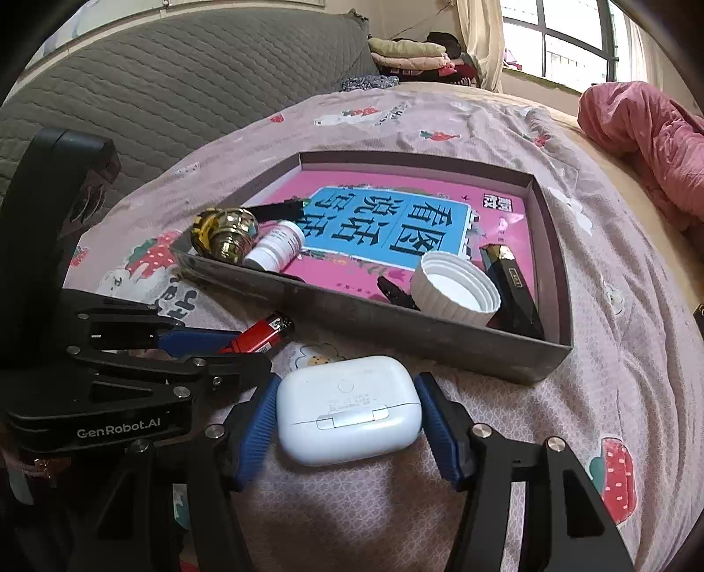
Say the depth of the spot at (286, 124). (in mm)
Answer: Somewhere near 554 millimeters.
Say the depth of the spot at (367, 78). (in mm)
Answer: Somewhere near 1090 millimeters.
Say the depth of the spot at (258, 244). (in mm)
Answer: Somewhere near 188 millimeters.
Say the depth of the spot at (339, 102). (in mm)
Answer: Somewhere near 666 millimeters.
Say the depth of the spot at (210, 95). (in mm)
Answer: Somewhere near 561 millimeters.
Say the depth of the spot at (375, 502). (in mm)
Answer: Somewhere near 102 millimeters.
